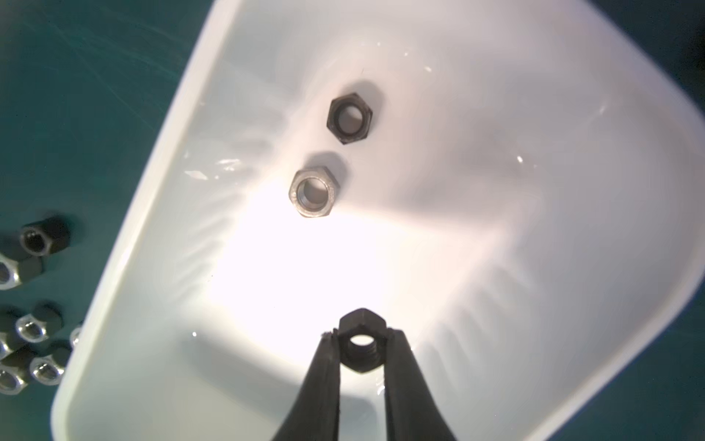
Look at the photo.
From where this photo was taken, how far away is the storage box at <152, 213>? 3.4 inches
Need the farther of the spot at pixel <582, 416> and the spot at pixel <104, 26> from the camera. the spot at pixel <582, 416>
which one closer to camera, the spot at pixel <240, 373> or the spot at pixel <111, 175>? the spot at pixel <111, 175>
